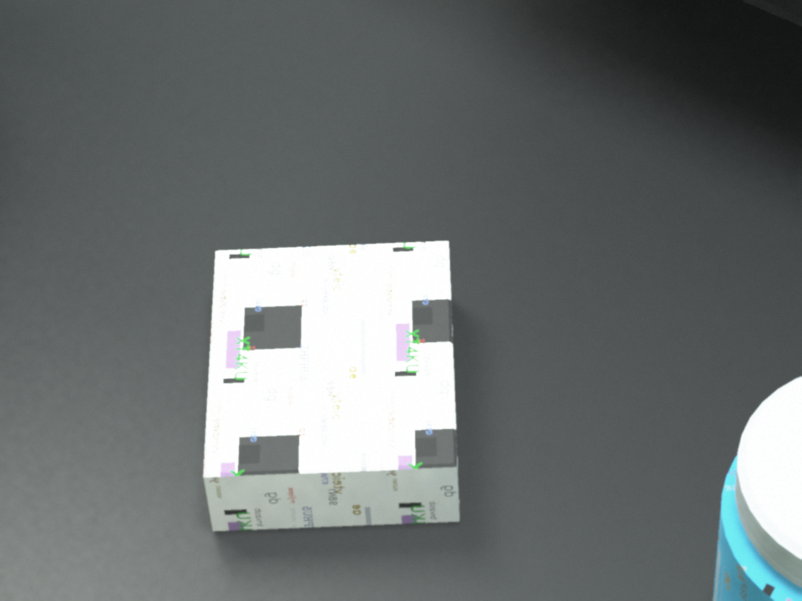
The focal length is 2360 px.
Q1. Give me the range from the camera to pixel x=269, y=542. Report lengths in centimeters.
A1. 70.1

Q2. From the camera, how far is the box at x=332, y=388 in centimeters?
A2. 70.4

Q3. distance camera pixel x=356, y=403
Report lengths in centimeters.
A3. 70.0

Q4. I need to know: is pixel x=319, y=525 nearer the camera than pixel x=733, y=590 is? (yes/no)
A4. No

